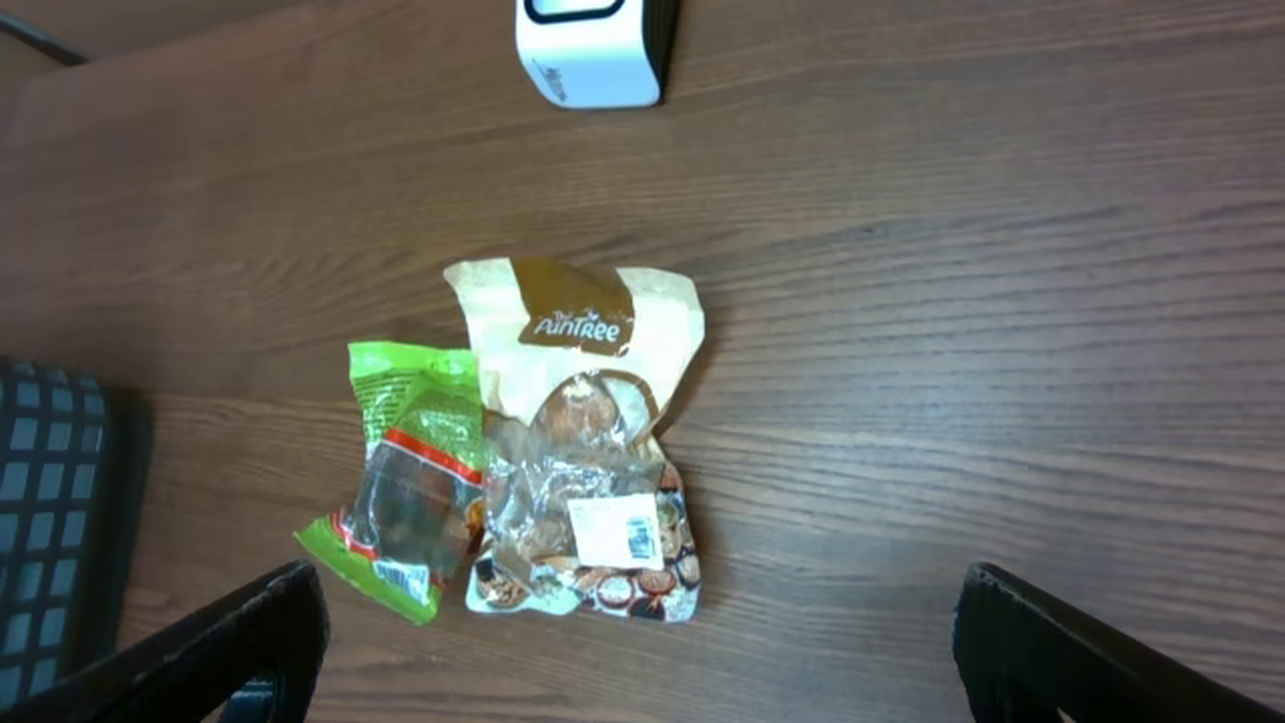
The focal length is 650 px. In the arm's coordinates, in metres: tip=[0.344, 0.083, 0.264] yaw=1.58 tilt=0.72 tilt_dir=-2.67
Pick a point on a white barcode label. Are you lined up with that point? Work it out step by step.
White barcode label: at (613, 521)
Spot straight below the gripper: (826, 521)
Gap right in the image ~ -0.107 m
Gap up in the image ~ -0.001 m
Image right, in the arm's axes = (cos(yaw), sin(yaw)) = (cos(1.58), sin(1.58)) = (-0.009, 1.000)
Image up, in the arm's axes = (-sin(yaw), cos(yaw)) = (-1.000, -0.009)
Move = gap right * image right + gap up * image up = -0.107 * (-0.009, 1.000) + (-0.001) * (-1.000, -0.009) = (0.002, -0.107) m
Target = tip + move = (0.344, 0.083) + (0.002, -0.107) = (0.346, -0.024) m
Length of the move = sqrt(0.002**2 + (-0.107)**2) = 0.107 m
Lined up (within 0.02 m)? 0.107 >= 0.02, so no
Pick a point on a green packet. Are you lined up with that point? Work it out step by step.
Green packet: at (394, 541)
Spot straight below the gripper: (826, 521)
Gap right in the image ~ -0.247 m
Gap up in the image ~ -0.016 m
Image right, in the arm's axes = (cos(yaw), sin(yaw)) = (cos(1.58), sin(1.58)) = (-0.009, 1.000)
Image up, in the arm's axes = (-sin(yaw), cos(yaw)) = (-1.000, -0.009)
Move = gap right * image right + gap up * image up = -0.247 * (-0.009, 1.000) + (-0.016) * (-1.000, -0.009) = (0.018, -0.247) m
Target = tip + move = (0.344, 0.083) + (0.018, -0.247) = (0.362, -0.164) m
Length of the move = sqrt(0.018**2 + (-0.247)**2) = 0.248 m
Lined up (within 0.02 m)? 0.248 >= 0.02, so no
